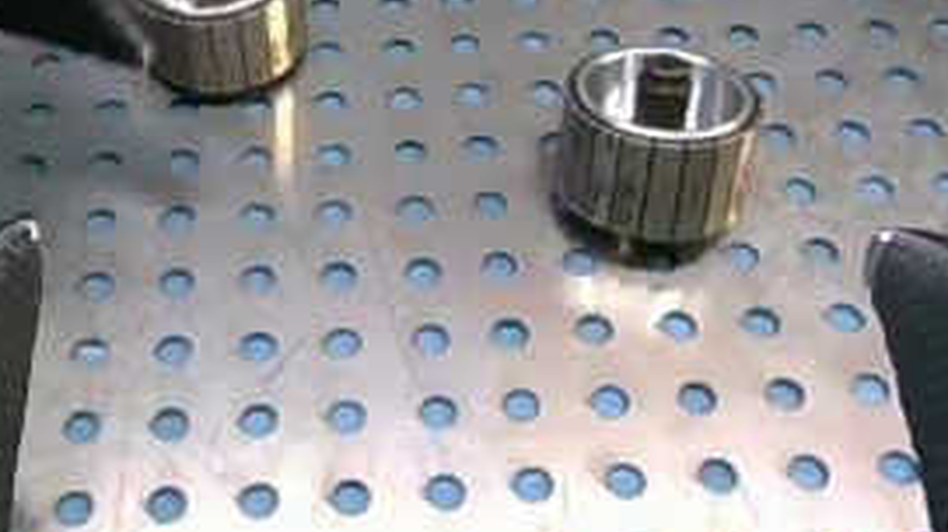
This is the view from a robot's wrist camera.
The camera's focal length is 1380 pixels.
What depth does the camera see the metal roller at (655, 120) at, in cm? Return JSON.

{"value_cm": 25.4}

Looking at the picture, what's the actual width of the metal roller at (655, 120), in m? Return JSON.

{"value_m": 0.032}

